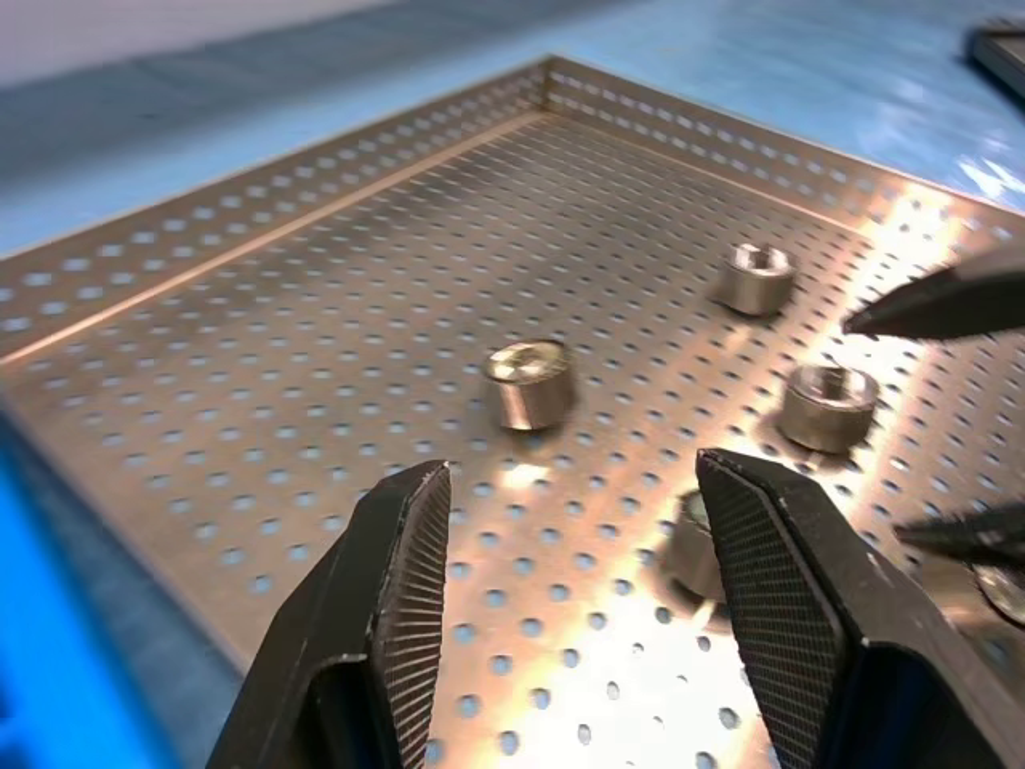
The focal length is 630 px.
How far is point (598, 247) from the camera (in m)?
0.348
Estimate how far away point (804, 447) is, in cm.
25.2
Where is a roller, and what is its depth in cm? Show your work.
Pixel: (529, 386)
Opposite edges: (525, 341), (536, 430)
Apparent size = sqrt((536 - 525)^2 + (430 - 341)^2) = 90 px
Actual size ≈ 3.7 cm
Depth = focal length * actual size / apparent size = 630 * 3.7 / 90 = 25.9 cm
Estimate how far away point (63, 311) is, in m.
0.263
